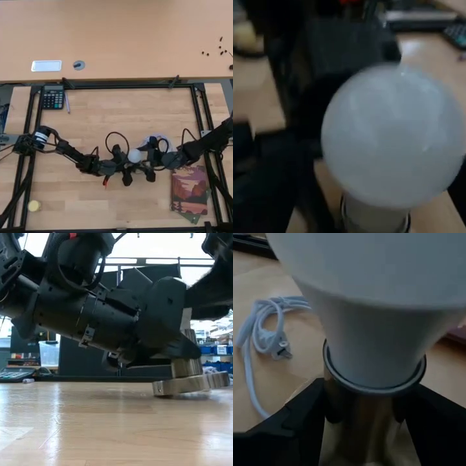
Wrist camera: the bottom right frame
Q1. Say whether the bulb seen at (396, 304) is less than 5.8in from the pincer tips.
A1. Yes.

